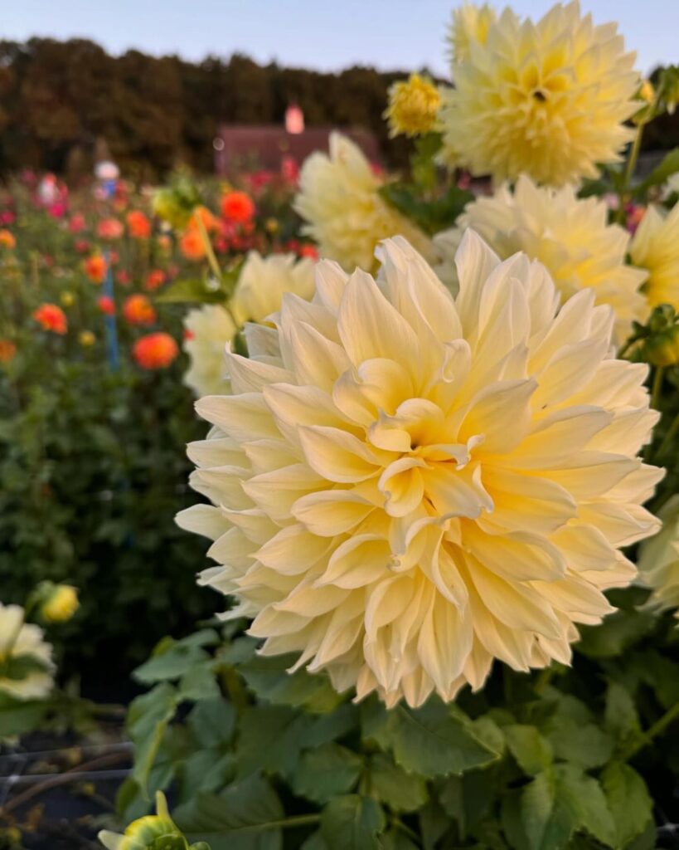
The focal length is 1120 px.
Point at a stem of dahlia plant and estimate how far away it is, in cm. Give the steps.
Pixel: (214, 266)
Endpoints: (198, 215), (237, 331)
Apparent span = √((237 − 198)² + (331 − 215)²) = 122 px
Real span ≈ 9.4 cm
Distance = focal length × real span ÷ apparent span = 1120 × 9.4 ÷ 122 = 86.3 cm
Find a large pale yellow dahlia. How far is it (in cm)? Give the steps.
Pixel: (427, 472)
Endpoints: (223, 592), (637, 363)
Apparent span = √((637 − 223)² + (592 − 363)²) = 473 px
Real span ≈ 24.9 cm
Distance = focal length × real span ÷ apparent span = 1120 × 24.9 ÷ 473 = 59.0 cm
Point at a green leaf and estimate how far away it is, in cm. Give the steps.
Pixel: (428, 738)
Endpoints: (363, 719), (496, 758)
Apparent span = √((496 − 363)² + (758 − 719)²) = 139 px
Real span ≈ 8.5 cm
Distance = focal length × real span ÷ apparent span = 1120 × 8.5 ÷ 139 = 68.5 cm
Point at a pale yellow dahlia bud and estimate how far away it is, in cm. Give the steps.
Pixel: (413, 106)
Endpoints: (400, 134), (424, 76)
Apparent span = √((424 − 400)² + (134 − 76)²) = 63 px
Real span ≈ 4.7 cm
Distance = focal length × real span ÷ apparent span = 1120 × 4.7 ÷ 63 = 83.6 cm
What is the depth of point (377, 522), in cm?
60.1
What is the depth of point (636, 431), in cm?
59.7
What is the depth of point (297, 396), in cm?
57.3
